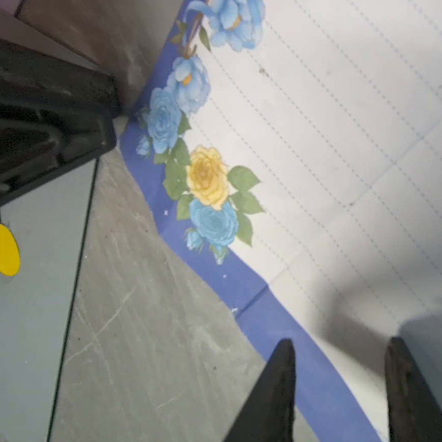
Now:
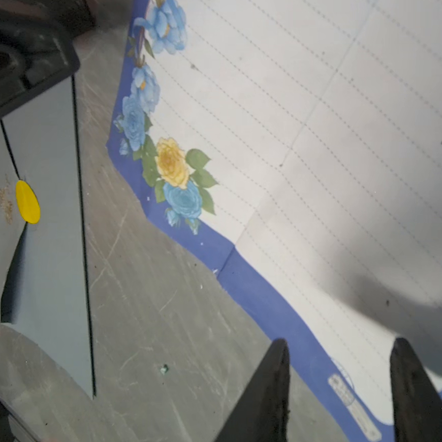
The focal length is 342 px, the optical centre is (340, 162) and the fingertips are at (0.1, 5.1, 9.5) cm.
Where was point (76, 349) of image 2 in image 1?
[29, 424]
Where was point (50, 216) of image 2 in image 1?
[30, 271]
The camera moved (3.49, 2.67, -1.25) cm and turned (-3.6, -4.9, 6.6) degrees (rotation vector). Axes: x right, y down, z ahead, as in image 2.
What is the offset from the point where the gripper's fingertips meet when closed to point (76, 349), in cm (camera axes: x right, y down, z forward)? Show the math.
Same point in image 1: (29, 424)
Lens distortion: small
Without the rotation = (29, 424) rotated by (3.6, 4.9, -6.6) degrees = (117, 405)
Shift in y = 405 - 349 = 56 px
Pixels from centre = 405 - 162 = 243 px
Depth = (focal length * move down - pixels from centre * move ahead) / shift = (342 * 2.67 - 243 * (-1.25)) / 56 = (913.14 - (-303.75)) / 56 = 1216.89 / 56 = 21.7 cm
Right of the camera: about -16.7 cm
Down from the camera: about 11.1 cm
Offset = (right, down, depth) - fingertips = (-16.7, 11.1, 21.7) - (0.1, 5.1, 9.5) = (-16.8, 6.0, 12.2) cm
Would the fingertips close on that exact spot? no
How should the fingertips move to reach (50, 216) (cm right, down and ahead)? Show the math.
Same point in image 1: (30, 271)
Lens distortion: small
Without the rotation = (30, 271) rotated by (3.6, 4.9, -6.6) degrees = (97, 272)
Shift in y = 272 - 216 = 56 px
Pixels from centre = 272 - 162 = 110 px
Depth = (focal length * move down - pixels from centre * move ahead) / shift = (342 * 2.67 - 110 * (-1.25)) / 56 = (913.14 - (-137.5)) / 56 = 1050.64 / 56 = 18.8 cm
Right of the camera: about -16.0 cm
Down from the camera: about 2.8 cm
Offset = (right, down, depth) - fingertips = (-16.0, 2.8, 18.8) - (0.1, 5.1, 9.5) = (-16.1, -2.3, 9.3) cm
Would the fingertips close on that exact spot? no
